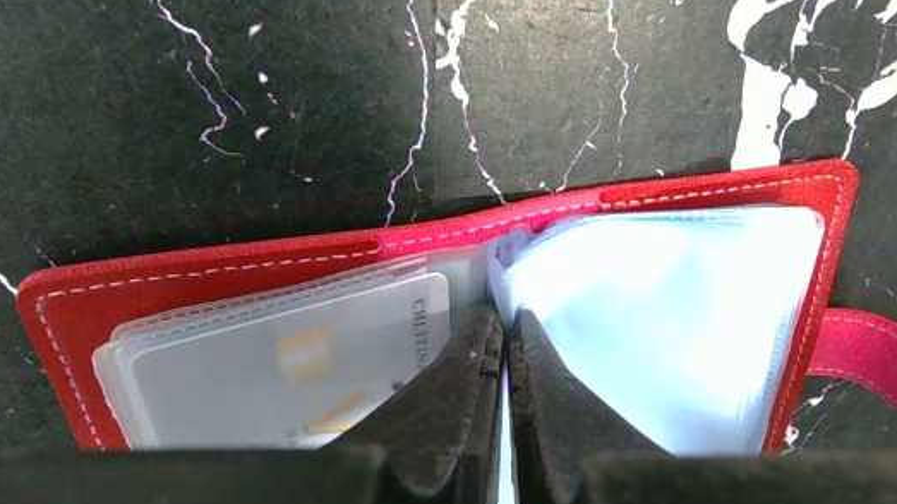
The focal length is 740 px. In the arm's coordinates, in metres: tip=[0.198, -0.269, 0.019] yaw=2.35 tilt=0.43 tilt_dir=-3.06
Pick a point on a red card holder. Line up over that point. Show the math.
Red card holder: at (81, 300)
Where the gripper would land: (496, 309)
Error right in the image ≈ -0.073 m
Error up in the image ≈ 0.019 m
Image right, in the arm's axes = (cos(yaw), sin(yaw)) = (cos(2.35), sin(2.35)) = (-0.703, 0.711)
Image up, in the arm's axes = (-sin(yaw), cos(yaw)) = (-0.711, -0.703)
Move = error right × image right + error up × image up = -0.073 × (-0.703, 0.711) + 0.019 × (-0.711, -0.703) = (0.038, -0.065) m
Goal = tip + move = (0.198, -0.269) + (0.038, -0.065) = (0.236, -0.334) m
Length of the move = √(0.038² + (-0.065)²) = 0.075 m
Lined up to begin with (within 0.02 m)? 0.075 ≥ 0.02, so no
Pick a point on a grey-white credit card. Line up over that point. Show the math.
Grey-white credit card: at (258, 374)
Where the gripper would land: (496, 309)
Error right in the image ≈ -0.047 m
Error up in the image ≈ 0.000 m
Image right, in the arm's axes = (cos(yaw), sin(yaw)) = (cos(2.35), sin(2.35)) = (-0.703, 0.711)
Image up, in the arm's axes = (-sin(yaw), cos(yaw)) = (-0.711, -0.703)
Move = error right × image right + error up × image up = -0.047 × (-0.703, 0.711) + 0.000 × (-0.711, -0.703) = (0.033, -0.033) m
Goal = tip + move = (0.198, -0.269) + (0.033, -0.033) = (0.231, -0.302) m
Length of the move = √(0.033² + (-0.033)²) = 0.047 m
Lined up to begin with (within 0.02 m)? 0.047 ≥ 0.02, so no
